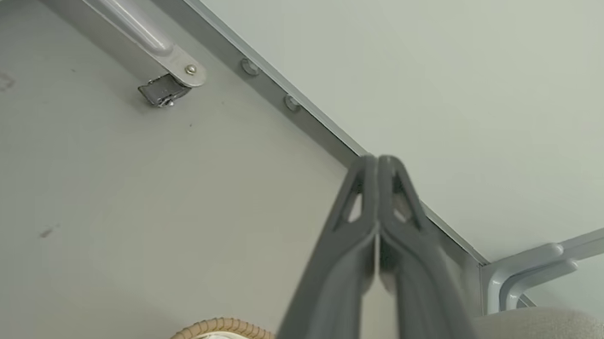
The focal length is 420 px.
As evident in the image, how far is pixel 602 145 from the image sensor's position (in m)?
0.600

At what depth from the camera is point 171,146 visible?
599 millimetres

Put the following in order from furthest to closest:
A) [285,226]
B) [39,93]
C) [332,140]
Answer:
[332,140], [285,226], [39,93]

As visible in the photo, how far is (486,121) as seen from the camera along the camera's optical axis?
63.0cm

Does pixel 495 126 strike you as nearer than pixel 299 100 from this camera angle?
Yes

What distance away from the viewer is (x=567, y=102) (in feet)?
1.857

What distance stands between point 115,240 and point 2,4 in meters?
0.317

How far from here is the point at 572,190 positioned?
0.677 m

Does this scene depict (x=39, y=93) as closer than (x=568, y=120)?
Yes

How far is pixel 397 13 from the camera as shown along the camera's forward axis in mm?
552

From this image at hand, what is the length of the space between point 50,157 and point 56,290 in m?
0.145

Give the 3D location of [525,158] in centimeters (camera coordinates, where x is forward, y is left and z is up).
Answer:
(66.0, -37.9, 1.8)

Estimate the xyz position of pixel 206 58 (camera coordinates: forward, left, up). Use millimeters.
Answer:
(706, 153, 185)

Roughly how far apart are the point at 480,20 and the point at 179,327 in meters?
0.540

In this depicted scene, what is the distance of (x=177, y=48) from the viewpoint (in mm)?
574

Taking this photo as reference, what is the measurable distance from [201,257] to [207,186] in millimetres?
102

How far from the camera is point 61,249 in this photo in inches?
18.52

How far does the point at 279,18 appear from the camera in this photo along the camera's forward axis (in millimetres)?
612

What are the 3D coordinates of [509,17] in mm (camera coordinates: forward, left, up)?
(507, -276, 203)

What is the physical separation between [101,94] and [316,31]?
0.977 feet

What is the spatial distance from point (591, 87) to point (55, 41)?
0.727 metres

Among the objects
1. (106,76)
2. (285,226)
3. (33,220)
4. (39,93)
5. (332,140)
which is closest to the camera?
(33,220)

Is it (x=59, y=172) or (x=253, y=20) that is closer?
(x=59, y=172)
